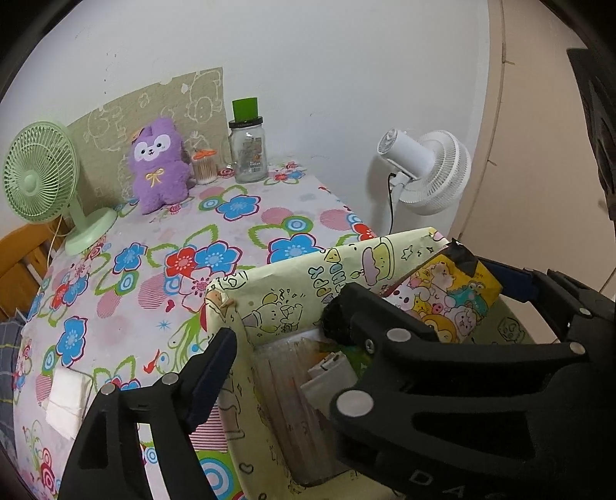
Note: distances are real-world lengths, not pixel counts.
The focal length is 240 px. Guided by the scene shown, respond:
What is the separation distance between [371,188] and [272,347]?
0.75 m

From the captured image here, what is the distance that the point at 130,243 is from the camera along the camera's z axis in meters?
0.34

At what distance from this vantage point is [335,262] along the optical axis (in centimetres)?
17.0

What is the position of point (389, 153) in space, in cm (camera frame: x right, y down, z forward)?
(21.2, -31.1, 55.9)

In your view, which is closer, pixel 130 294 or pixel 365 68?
pixel 130 294

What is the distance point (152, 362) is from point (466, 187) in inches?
50.84

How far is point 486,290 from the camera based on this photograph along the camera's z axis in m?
0.11

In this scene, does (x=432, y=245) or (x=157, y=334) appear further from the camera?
(x=157, y=334)

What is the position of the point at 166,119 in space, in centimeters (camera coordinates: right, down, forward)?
(-33.6, -34.9, 39.6)

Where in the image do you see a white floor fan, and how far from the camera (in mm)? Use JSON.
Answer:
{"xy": [427, 169], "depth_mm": 575}

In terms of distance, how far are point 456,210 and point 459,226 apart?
90 mm

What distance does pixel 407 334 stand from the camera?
0.06 metres

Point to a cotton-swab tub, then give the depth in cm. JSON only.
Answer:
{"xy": [204, 167], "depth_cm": 46.7}

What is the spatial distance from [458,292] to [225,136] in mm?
604

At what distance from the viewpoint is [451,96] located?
61.4cm

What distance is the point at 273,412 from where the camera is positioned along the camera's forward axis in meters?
0.14

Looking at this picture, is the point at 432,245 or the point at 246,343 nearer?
the point at 246,343

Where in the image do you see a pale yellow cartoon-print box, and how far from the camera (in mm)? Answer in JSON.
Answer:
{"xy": [293, 292], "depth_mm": 171}

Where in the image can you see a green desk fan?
(42, 181)

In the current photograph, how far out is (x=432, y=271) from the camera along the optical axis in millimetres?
123

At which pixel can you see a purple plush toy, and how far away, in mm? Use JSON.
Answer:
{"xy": [160, 165], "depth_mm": 383}

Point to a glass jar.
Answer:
(248, 152)

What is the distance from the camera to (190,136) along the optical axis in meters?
0.47
